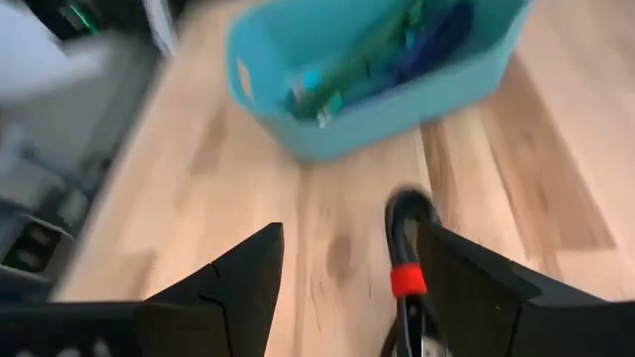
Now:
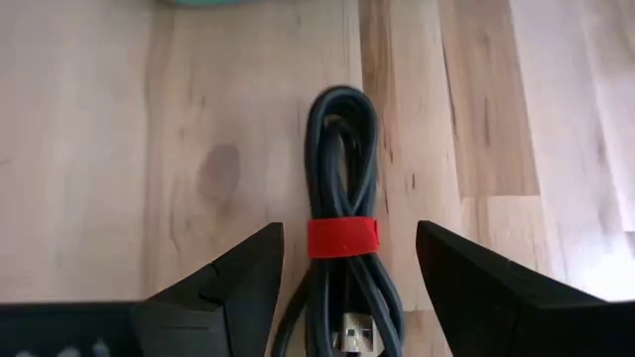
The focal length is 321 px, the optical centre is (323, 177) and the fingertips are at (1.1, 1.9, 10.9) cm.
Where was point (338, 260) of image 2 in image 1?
[414, 301]
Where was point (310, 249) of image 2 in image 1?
[392, 293]
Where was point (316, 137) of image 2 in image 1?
[390, 219]
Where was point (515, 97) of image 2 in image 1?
[566, 169]
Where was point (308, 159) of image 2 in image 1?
[387, 234]
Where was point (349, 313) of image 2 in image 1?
[425, 338]
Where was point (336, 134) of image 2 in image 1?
[405, 216]
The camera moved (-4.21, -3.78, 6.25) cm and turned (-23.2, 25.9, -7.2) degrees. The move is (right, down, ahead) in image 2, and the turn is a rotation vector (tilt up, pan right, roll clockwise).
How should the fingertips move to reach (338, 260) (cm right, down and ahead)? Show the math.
In image 1: (414, 301)
Lens distortion: small
Without the rotation = (414, 301) rotated by (23.2, -25.9, 7.2) degrees = (256, 163)
Parallax in y = 163 - 260 = -97 px
Pixels from centre = 163 - 177 = -14 px
Depth = (focal length * move down - pixels from centre * move ahead) / parallax = (321 * (-3.78) - (-14) * 6.25) / (-97) = (-1213.38 - (-87.5)) / (-97) = -1125.88 / (-97) = 11.6 cm
Right of the camera = (x - centre x) * depth / focal length = (338 - 323) * 11.6 / 321 = 0.5 cm
Down from the camera = (y - centre y) * depth / focal length = (260 - 177) * 11.6 / 321 = 3.0 cm
From the fingertips = (right, down, depth) - fingertips = (0.5, 3.0, 11.6) - (1.1, 1.9, 10.9) = (-0.6, 1.1, 0.7) cm
Between the fingers? maybe
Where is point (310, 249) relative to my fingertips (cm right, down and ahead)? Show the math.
In image 1: (392, 293)
Lens distortion: small
Without the rotation = (392, 293) rotated by (23.2, -25.9, 7.2) degrees = (237, 155)
Parallax in y = 155 - 249 = -94 px
Pixels from centre = 155 - 177 = -22 px
Depth = (focal length * move down - pixels from centre * move ahead) / parallax = (321 * (-3.78) - (-22) * 6.25) / (-94) = (-1213.38 - (-137.5)) / (-94) = -1075.88 / (-94) = 11.4 cm
Right of the camera = (x - centre x) * depth / focal length = (310 - 323) * 11.4 / 321 = -0.5 cm
Down from the camera = (y - centre y) * depth / focal length = (249 - 177) * 11.4 / 321 = 2.6 cm
From the fingertips = (right, down, depth) - fingertips = (-0.5, 2.6, 11.4) - (1.1, 1.9, 10.9) = (-1.6, 0.7, 0.5) cm
Between the fingers? yes
